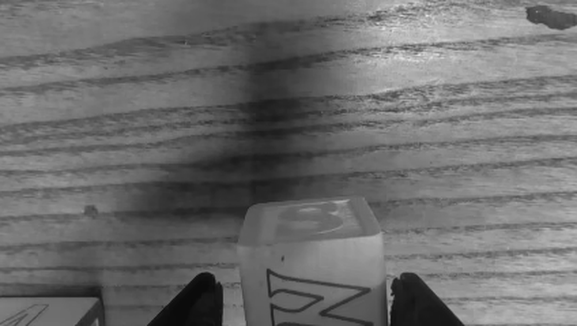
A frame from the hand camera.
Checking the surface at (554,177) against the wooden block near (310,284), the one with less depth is the wooden block near (310,284).
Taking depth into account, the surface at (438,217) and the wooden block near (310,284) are 1.9 inches apart.
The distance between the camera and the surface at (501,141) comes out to 4.4 inches.
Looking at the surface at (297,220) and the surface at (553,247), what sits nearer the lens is the surface at (297,220).
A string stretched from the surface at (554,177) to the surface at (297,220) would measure 2.7 inches.
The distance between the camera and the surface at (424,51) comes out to 4.2 inches.
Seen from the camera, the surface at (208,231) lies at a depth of 4.7 inches.
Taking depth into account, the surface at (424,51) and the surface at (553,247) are 2.5 inches apart.
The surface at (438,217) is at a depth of 4.6 inches.
